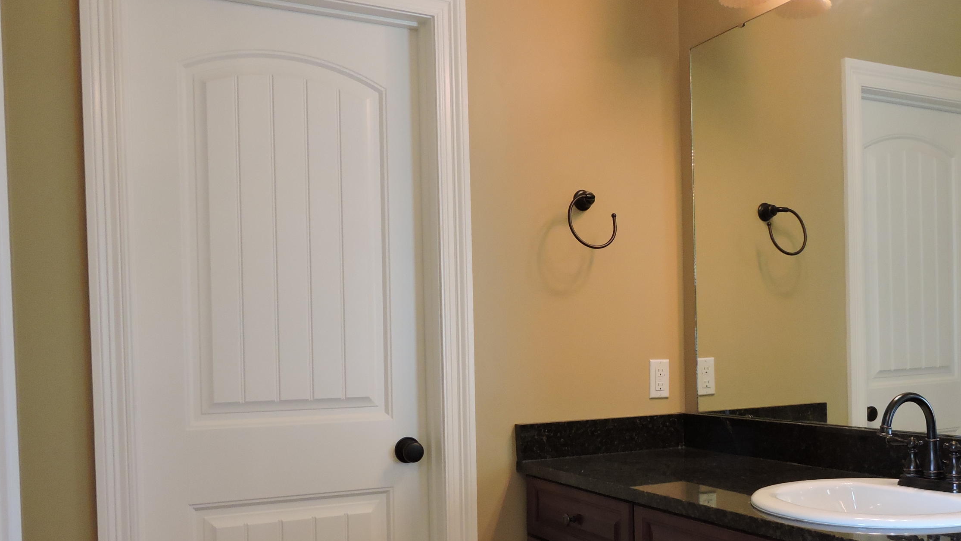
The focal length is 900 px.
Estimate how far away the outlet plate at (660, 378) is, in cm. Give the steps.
Edges: (659, 359), (659, 398)
Real span ≈ 11.5 cm
Span in the image = 398 - 359 = 39 px
Depth = focal length × real span / span in the image = 900 × 11.5 / 39 = 265.4 cm
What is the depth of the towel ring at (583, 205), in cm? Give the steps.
Edges: (591, 192), (591, 249)
Real span ≈ 15.9 cm
Span in the image = 249 - 192 = 57 px
Depth = focal length × real span / span in the image = 900 × 15.9 / 57 = 251.1 cm
